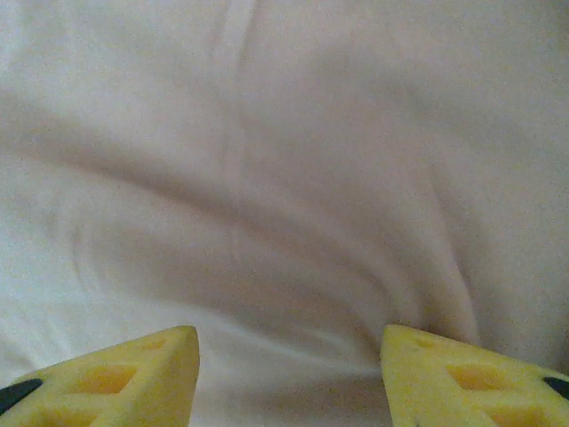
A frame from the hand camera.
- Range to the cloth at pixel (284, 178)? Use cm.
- Estimated at 8.9 centimetres.
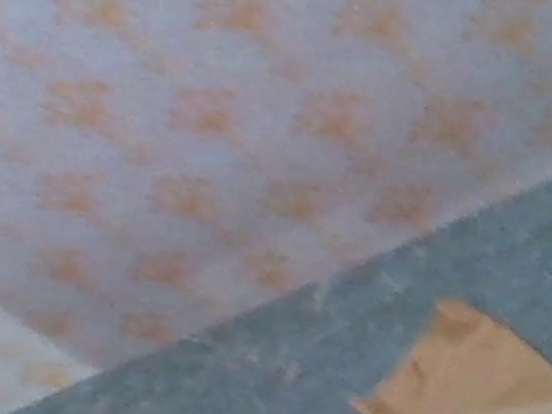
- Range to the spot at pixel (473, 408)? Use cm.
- Estimated at 60.2 centimetres.
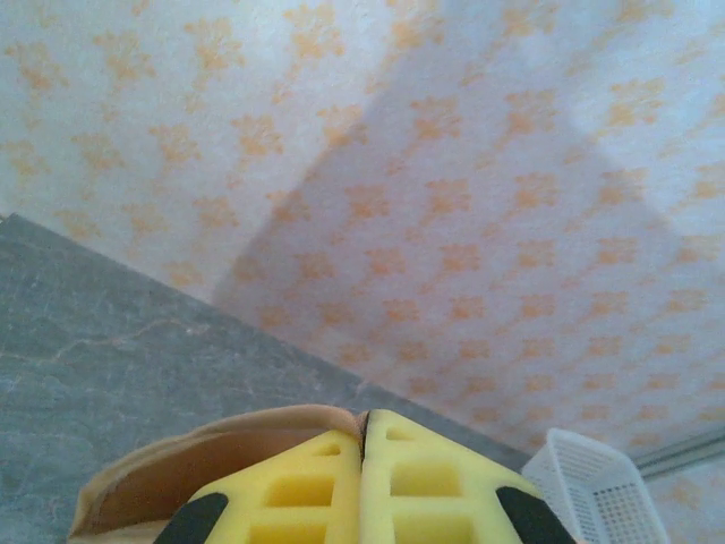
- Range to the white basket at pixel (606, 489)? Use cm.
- Estimated at 86.4 centimetres.
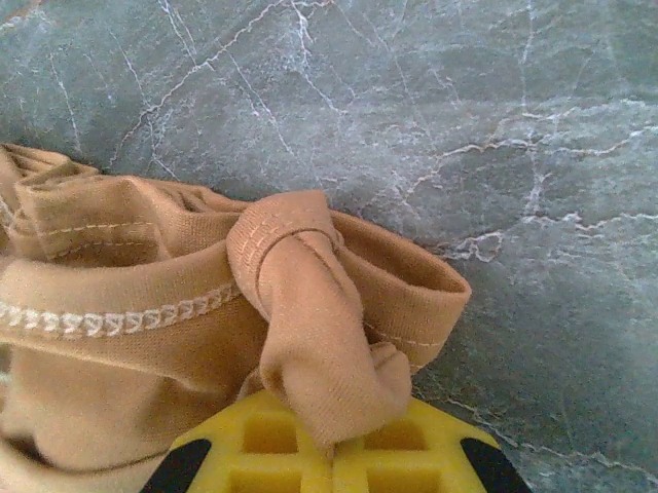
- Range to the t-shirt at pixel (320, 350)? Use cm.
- Estimated at 6.3 centimetres.
